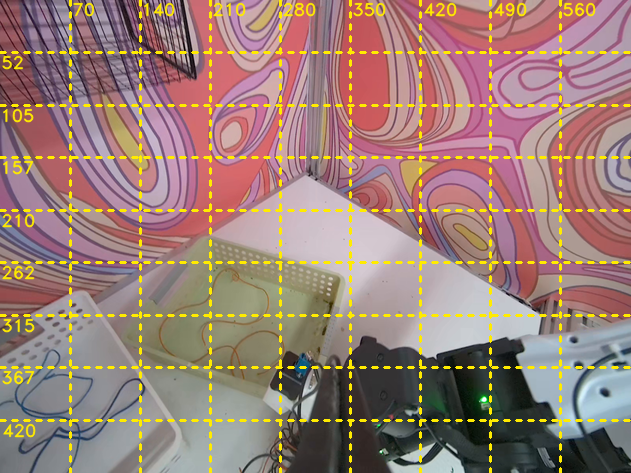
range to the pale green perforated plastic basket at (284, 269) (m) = 0.53
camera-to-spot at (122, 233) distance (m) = 0.55
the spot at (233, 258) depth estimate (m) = 0.56
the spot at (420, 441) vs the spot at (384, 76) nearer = spot at (420, 441)
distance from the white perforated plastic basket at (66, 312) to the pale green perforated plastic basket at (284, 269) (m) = 0.34
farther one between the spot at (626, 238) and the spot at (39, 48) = spot at (626, 238)
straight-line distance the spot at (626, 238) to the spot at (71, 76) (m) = 0.93
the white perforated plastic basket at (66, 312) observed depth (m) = 0.45
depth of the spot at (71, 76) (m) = 0.40
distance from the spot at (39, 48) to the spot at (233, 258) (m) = 0.38
